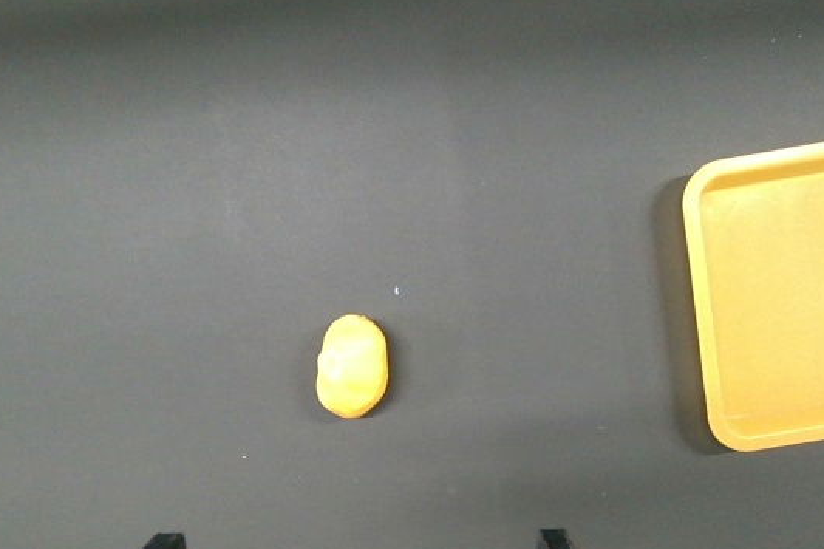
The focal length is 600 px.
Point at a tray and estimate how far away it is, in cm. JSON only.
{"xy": [800, 299], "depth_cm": 55.0}
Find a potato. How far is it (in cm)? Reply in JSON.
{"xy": [353, 367], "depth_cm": 51.3}
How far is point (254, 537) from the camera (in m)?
0.589
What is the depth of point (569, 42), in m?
0.536
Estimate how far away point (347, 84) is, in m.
0.544
